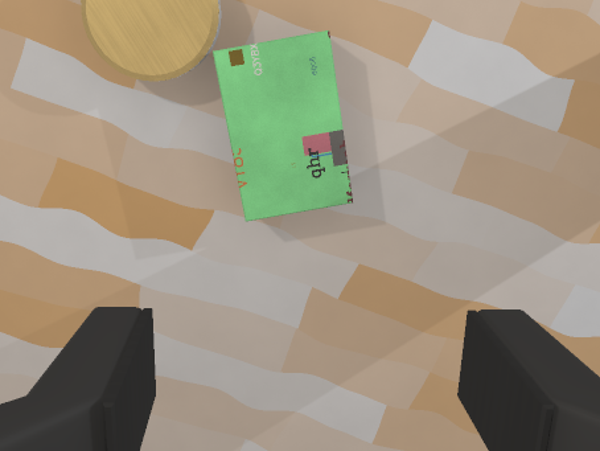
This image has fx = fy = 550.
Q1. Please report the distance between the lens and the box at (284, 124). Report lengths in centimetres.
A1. 34.7

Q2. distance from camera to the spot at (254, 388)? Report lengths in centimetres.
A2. 45.2

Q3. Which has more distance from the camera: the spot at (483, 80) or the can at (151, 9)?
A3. spot at (483, 80)

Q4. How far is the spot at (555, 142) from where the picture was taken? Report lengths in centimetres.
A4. 40.9

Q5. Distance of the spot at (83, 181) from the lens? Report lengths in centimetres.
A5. 38.6

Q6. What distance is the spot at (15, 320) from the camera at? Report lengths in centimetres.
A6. 41.5

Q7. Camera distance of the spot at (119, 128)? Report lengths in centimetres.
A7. 37.7

